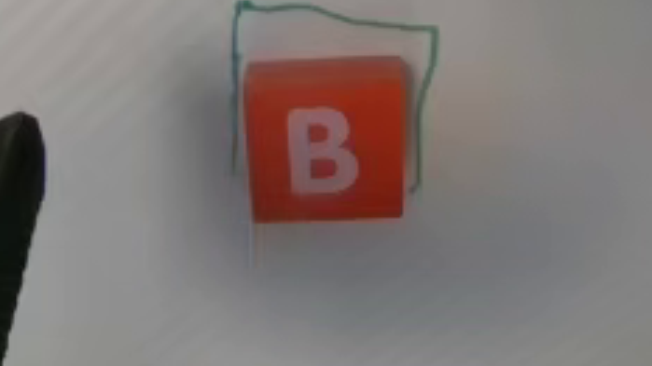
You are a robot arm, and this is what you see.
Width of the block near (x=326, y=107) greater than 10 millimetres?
Yes
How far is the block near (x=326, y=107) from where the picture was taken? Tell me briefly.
About 168 millimetres from the camera.
